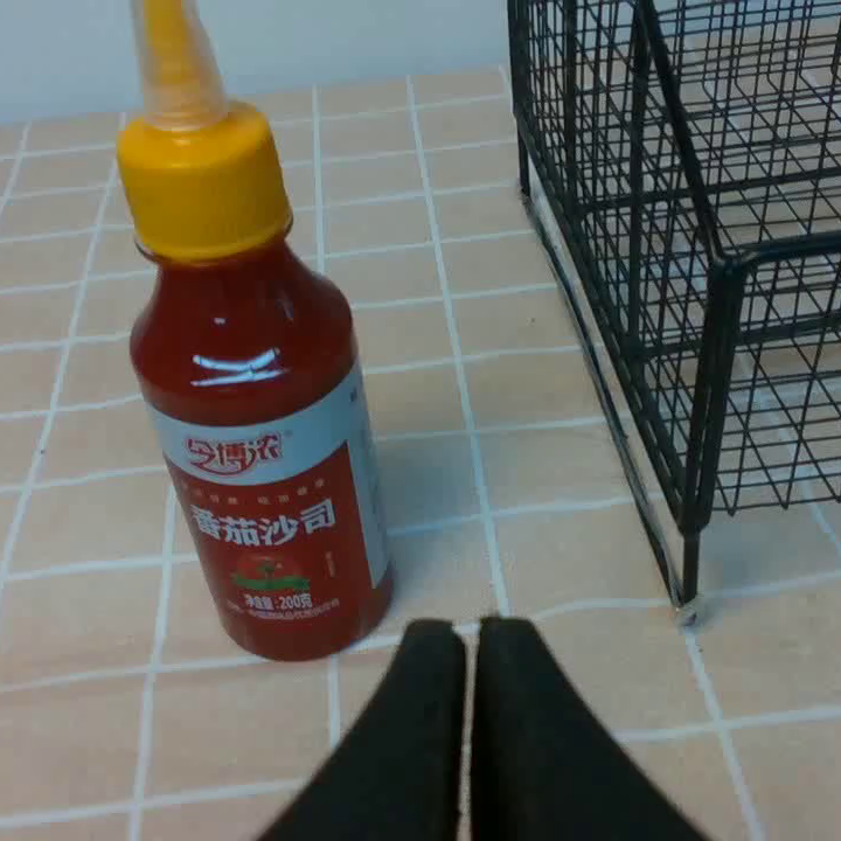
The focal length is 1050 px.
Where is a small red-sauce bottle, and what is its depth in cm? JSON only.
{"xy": [256, 396], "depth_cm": 22.1}
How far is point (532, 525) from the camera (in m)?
0.32
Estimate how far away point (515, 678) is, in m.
0.10
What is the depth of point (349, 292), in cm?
41.3
